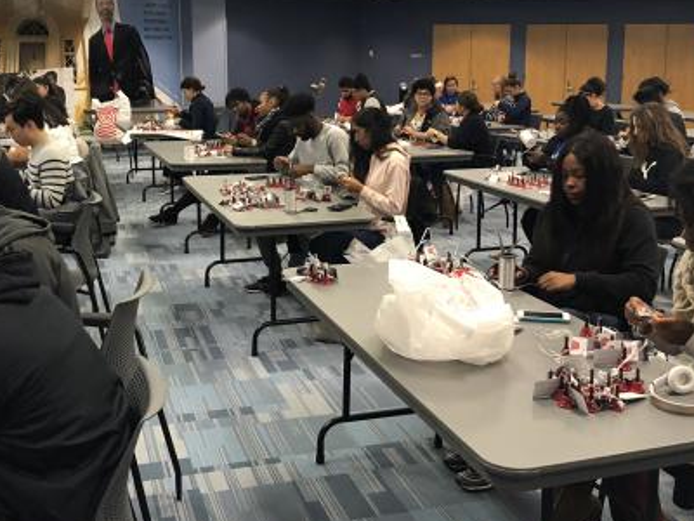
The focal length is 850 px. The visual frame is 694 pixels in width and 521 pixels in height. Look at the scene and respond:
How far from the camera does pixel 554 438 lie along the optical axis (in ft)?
6.56

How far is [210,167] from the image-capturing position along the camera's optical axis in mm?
7001

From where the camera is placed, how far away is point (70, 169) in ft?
16.3

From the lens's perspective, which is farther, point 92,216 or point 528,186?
point 528,186

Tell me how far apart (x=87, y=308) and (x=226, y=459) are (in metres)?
2.33

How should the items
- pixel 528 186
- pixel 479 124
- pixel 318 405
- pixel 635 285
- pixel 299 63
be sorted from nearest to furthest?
1. pixel 635 285
2. pixel 318 405
3. pixel 528 186
4. pixel 479 124
5. pixel 299 63

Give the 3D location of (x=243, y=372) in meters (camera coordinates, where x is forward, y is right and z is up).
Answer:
(4.52, -0.55, -0.59)

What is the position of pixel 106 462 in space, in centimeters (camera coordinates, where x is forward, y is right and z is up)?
(182, -51, -43)

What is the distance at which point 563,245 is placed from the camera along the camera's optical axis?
3.41 m

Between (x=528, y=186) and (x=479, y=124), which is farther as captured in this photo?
(x=479, y=124)

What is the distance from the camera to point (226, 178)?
600 centimetres

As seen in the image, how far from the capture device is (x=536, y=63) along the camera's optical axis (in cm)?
1546

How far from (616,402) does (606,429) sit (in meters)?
0.13

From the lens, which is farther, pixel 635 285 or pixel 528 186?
pixel 528 186

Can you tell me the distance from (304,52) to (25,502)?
14.3 metres

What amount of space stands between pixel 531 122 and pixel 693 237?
355 inches

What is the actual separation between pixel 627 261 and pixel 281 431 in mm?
1677

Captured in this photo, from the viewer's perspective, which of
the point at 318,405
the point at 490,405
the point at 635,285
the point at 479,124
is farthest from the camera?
the point at 479,124

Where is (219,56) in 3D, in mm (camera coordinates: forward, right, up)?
(13509, -2061, 3296)

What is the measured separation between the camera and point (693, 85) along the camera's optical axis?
1502 centimetres

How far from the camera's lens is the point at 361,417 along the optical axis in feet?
11.8

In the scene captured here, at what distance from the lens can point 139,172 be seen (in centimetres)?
1131

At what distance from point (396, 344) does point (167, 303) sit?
11.3 feet
